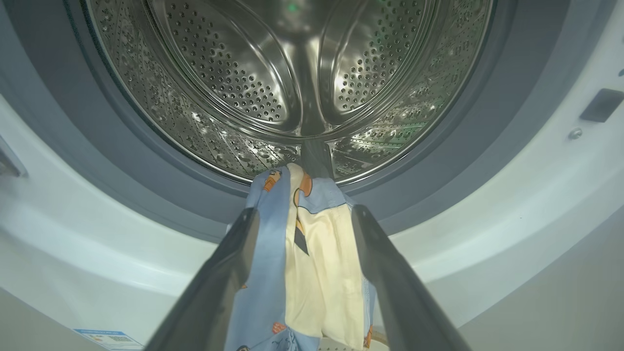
### Which one is closer to the lens, the drum at <234, 73> or the surface at <84, 266>, in this image? Reply in plain English.
Closer: the surface at <84, 266>

### From this vantage point, how far off is the surface at <101, 116>? Reply in plain English.
Approximately 17.4 centimeters.

### Is the surface at <313, 144> or is the surface at <85, 283> the farther one from the camera? Reply in plain English.
That's the surface at <313, 144>.

### How far back from the lens is the surface at <277, 161>? Reply in plain English.
Close to 50.8 centimeters.

### Under 10 centimeters from the camera, the surface at <81, 70>? Answer yes or no.
No.

### Give the depth of the surface at <562, 196> relative to the camera. Reply in plain English.
Roughly 19.4 centimeters.

